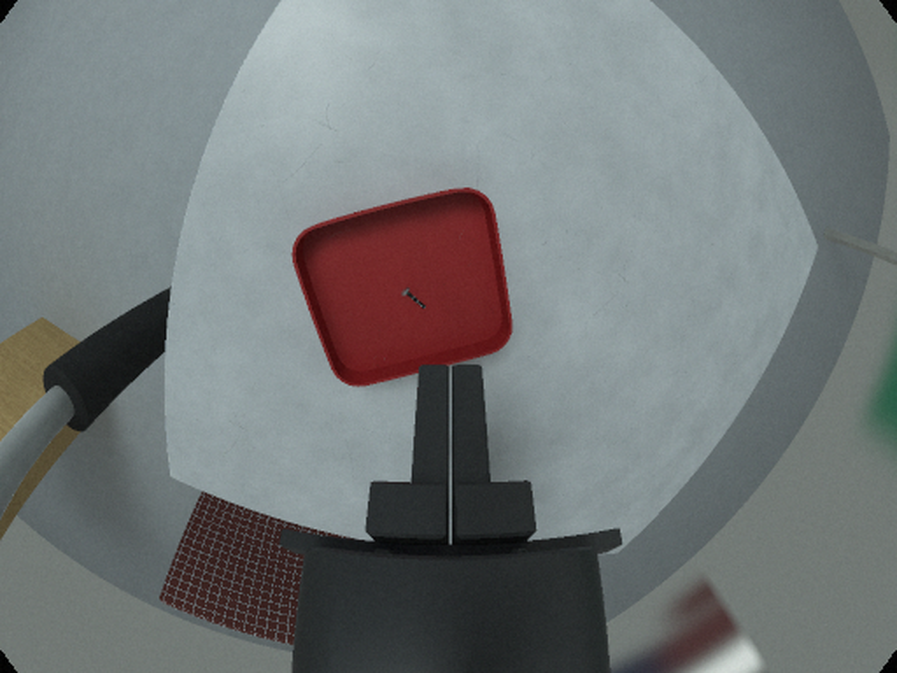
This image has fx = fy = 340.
Compared with the fingertips, the tray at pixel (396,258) sits off to the side by 4 cm to the left.
The spot at pixel (223,486) is located 34 cm from the end effector's fingertips.
The lateral move that lines the hand up with the spot at pixel (330,232) is 8 cm to the left.
Seen from the wrist camera, the spot at pixel (258,351) is offset from the fingertips by 16 cm to the left.
Counting only the direction the gripper points, the tray is ahead of the jaw tips by 12 cm.
Ignoring sideways offset, the spot at pixel (258,351) is ahead of the fingertips along the tool axis by 8 cm.
